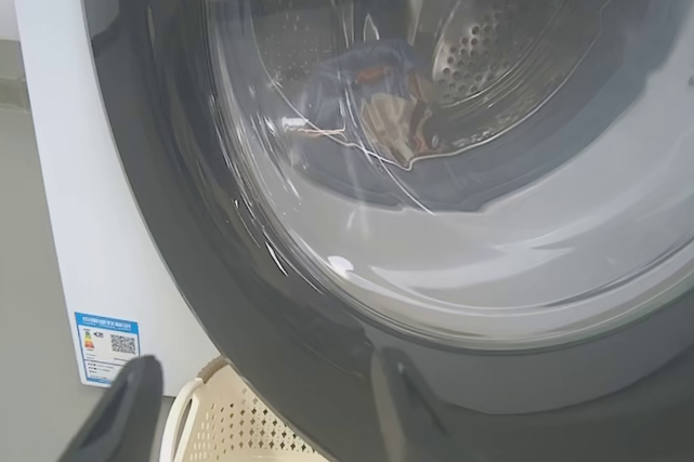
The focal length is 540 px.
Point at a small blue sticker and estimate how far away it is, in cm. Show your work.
Position in the image: (106, 334)
Opposite edges: (79, 349), (139, 349)
Apparent span = 139 - 79 = 60 px
Actual span ≈ 6.6 cm
Depth = focal length * actual span / apparent span = 540 * 6.6 / 60 = 59.4 cm
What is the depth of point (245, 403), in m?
0.537
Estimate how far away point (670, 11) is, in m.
0.342
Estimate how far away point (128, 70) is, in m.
0.343
